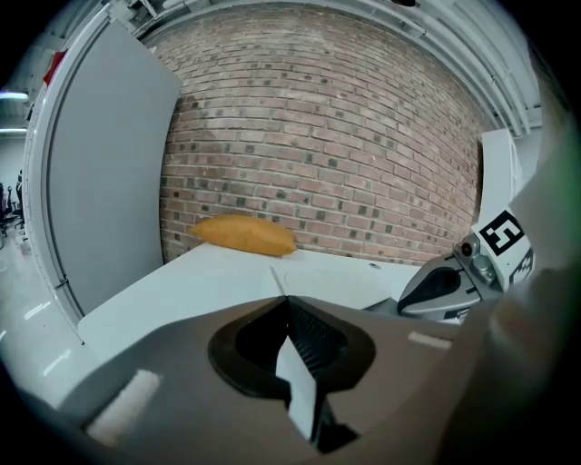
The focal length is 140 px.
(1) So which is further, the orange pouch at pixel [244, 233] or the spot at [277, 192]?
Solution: The spot at [277, 192].
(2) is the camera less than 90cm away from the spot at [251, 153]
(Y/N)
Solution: Y.
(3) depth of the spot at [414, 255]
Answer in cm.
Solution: 65.6cm.
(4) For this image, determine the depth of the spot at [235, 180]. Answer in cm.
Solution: 56.6cm.
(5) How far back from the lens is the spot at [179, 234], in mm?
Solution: 631mm.
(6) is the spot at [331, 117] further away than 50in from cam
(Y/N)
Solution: N.
